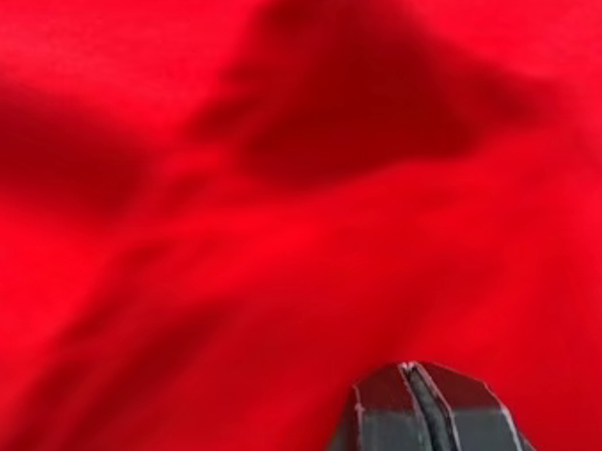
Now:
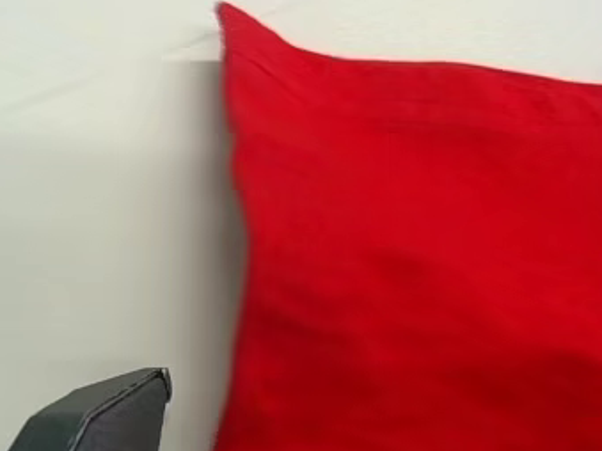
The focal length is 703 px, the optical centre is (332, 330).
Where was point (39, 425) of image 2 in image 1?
on the gripper
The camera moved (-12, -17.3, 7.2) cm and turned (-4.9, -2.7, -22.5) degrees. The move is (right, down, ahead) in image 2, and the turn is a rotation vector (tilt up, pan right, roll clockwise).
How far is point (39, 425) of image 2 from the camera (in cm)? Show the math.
Match in image 1: it moves with the camera, so can't triangulate
Estimated depth ≈ 7.1 cm
